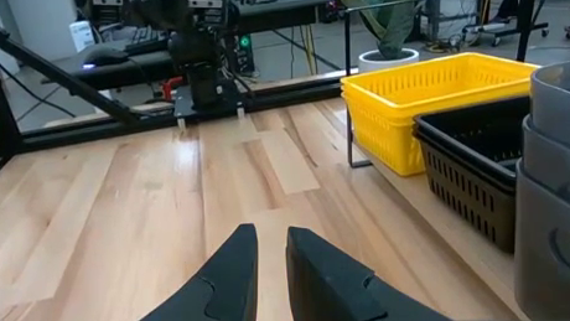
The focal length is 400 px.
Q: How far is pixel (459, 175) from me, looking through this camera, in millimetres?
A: 340mm
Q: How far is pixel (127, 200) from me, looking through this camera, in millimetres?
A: 491mm
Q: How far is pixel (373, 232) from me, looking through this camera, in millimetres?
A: 387mm
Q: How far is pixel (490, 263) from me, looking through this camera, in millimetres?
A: 332mm
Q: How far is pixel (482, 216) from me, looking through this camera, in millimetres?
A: 335mm
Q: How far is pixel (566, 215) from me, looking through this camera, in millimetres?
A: 212mm
